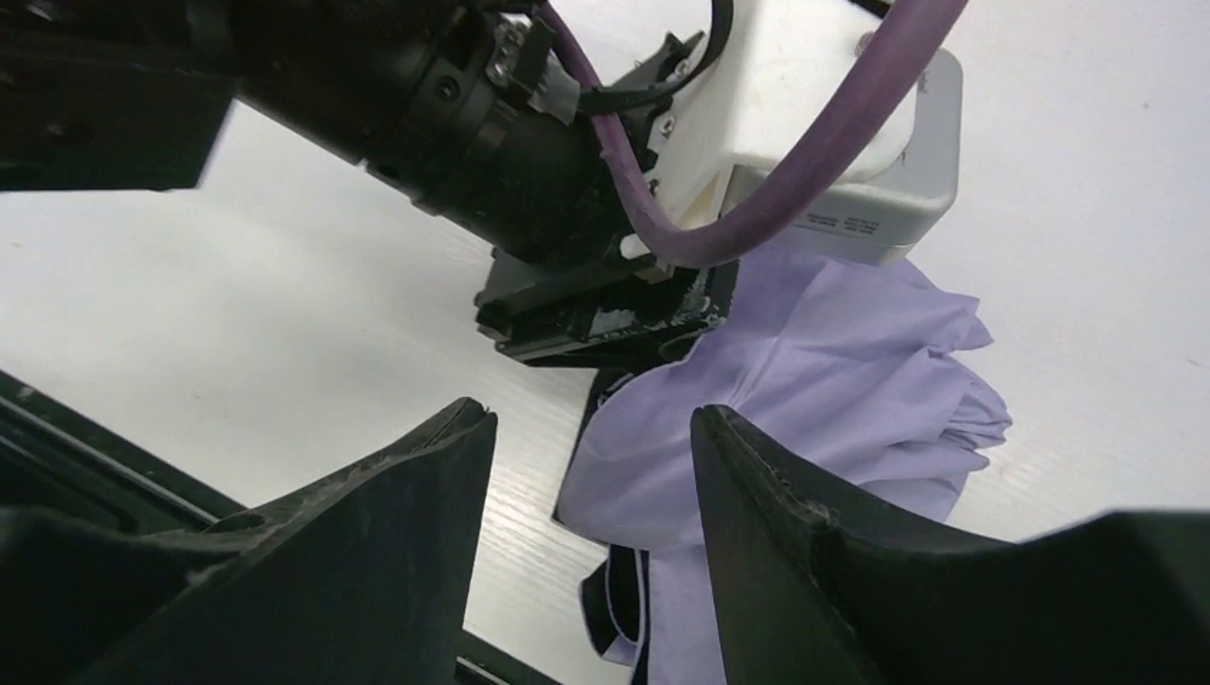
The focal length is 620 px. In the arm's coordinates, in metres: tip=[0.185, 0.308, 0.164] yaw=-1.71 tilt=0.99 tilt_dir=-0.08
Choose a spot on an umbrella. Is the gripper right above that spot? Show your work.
Umbrella: at (826, 371)
Spot straight below the gripper: (595, 415)
Offset right in the image ≈ 0.069 m
Offset up in the image ≈ 0.014 m
Image right, in the arm's axes = (cos(yaw), sin(yaw)) = (cos(-1.71), sin(-1.71)) = (-0.139, -0.990)
Image up, in the arm's axes = (-sin(yaw), cos(yaw)) = (0.990, -0.139)
Move = offset right * image right + offset up * image up = 0.069 * (-0.139, -0.990) + 0.014 * (0.990, -0.139) = (0.004, -0.070) m
Target = tip + move = (0.185, 0.308) + (0.004, -0.070) = (0.189, 0.238) m
Length of the move = sqrt(0.004^2 + (-0.070)^2) = 0.070 m
Lined up (within 0.02 m)? 0.070 >= 0.02, so no
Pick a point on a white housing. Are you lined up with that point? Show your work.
White housing: at (788, 89)
Spot straight below the gripper: (595, 415)
Offset right in the image ≈ 0.039 m
Offset up in the image ≈ 0.060 m
Image right, in the arm's axes = (cos(yaw), sin(yaw)) = (cos(-1.71), sin(-1.71)) = (-0.139, -0.990)
Image up, in the arm's axes = (-sin(yaw), cos(yaw)) = (0.990, -0.139)
Move = offset right * image right + offset up * image up = 0.039 * (-0.139, -0.990) + 0.060 * (0.990, -0.139) = (0.054, -0.047) m
Target = tip + move = (0.185, 0.308) + (0.054, -0.047) = (0.239, 0.261) m
Length of the move = sqrt(0.054^2 + (-0.047)^2) = 0.072 m
Lined up (within 0.02 m)? 0.072 >= 0.02, so no
